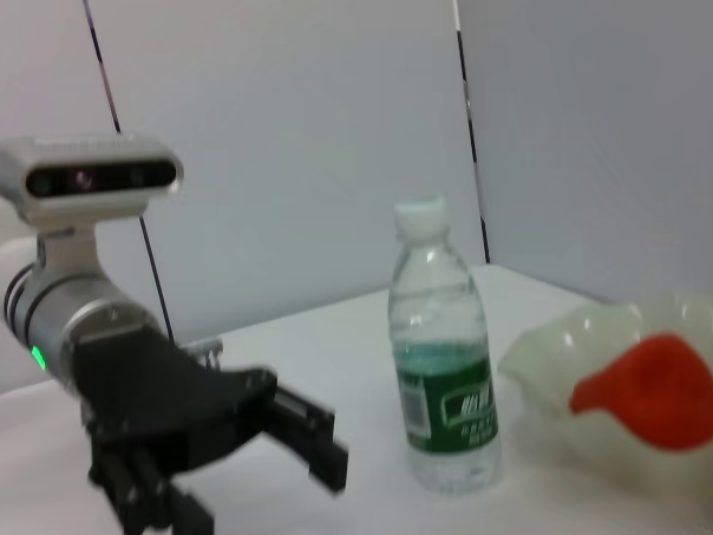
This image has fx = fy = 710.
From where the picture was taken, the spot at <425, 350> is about 42.7 centimeters away.
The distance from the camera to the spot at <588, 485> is 43.3 centimeters.
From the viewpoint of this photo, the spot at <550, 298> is 75.8 centimeters away.
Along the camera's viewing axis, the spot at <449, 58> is 85.5 centimeters out.
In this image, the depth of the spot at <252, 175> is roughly 82.4 centimeters.
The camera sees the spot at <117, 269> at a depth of 80.7 centimeters.
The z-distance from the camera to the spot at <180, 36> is 77.2 centimeters.
